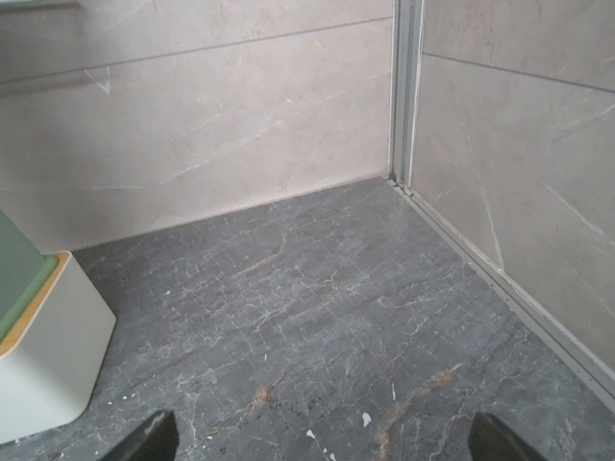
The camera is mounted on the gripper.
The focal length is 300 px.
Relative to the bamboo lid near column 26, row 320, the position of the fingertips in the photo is lower.
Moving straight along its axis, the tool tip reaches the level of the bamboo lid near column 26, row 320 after 126mm.
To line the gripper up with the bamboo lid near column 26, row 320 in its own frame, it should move 237mm to the left and 62mm down.
